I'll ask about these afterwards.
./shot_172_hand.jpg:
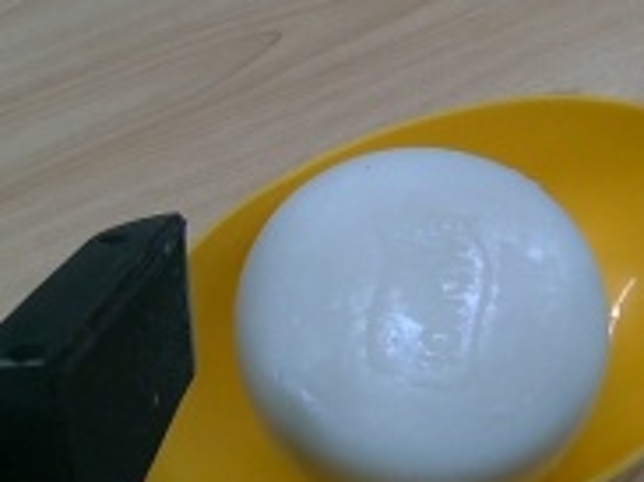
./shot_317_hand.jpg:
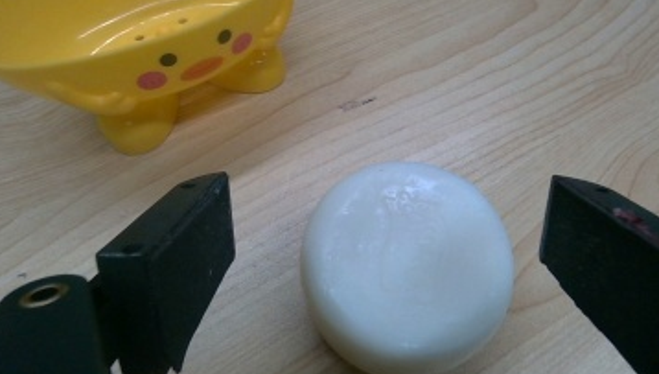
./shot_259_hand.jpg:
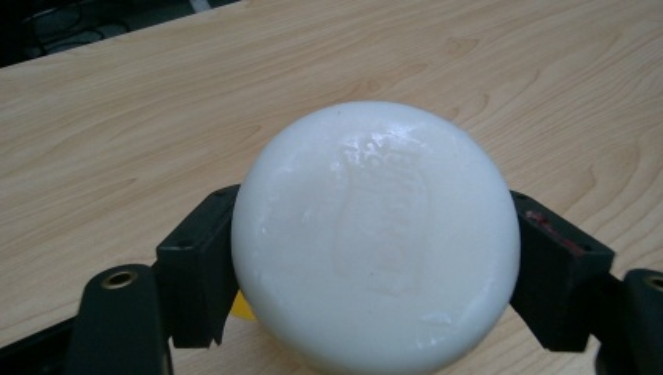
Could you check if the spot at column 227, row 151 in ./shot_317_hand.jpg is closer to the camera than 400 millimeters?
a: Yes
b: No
a
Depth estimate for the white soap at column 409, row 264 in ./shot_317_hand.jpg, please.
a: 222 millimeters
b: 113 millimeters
b
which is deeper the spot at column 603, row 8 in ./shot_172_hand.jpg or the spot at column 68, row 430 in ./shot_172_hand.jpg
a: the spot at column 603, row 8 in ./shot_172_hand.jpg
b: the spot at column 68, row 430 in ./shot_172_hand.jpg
a
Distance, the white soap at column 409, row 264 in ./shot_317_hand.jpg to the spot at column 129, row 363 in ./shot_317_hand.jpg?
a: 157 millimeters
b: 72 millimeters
b
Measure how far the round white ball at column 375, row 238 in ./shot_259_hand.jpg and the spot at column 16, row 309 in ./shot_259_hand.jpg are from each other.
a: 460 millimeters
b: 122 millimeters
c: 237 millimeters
c
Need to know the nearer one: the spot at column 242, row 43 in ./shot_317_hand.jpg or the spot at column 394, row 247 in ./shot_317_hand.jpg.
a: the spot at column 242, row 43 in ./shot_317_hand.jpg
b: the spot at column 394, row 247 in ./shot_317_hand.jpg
b
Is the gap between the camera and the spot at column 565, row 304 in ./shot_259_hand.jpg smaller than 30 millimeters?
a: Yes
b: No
b
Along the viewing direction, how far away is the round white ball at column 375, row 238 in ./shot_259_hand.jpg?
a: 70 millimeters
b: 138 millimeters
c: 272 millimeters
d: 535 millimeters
a
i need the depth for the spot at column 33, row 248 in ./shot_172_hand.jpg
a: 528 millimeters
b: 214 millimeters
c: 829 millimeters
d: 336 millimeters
b
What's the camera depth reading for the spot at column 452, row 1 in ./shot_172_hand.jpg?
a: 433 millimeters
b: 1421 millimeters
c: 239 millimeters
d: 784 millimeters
c
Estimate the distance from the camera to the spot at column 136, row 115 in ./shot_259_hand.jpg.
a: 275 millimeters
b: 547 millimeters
a
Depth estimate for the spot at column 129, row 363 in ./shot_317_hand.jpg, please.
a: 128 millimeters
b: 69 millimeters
b
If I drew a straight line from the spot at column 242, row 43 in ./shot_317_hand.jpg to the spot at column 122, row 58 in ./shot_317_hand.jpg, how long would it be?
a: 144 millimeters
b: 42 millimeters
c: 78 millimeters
b
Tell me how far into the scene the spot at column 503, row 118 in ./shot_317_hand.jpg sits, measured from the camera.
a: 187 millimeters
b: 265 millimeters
a
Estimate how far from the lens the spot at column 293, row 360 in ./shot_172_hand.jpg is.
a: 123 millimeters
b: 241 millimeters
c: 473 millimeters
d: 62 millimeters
a
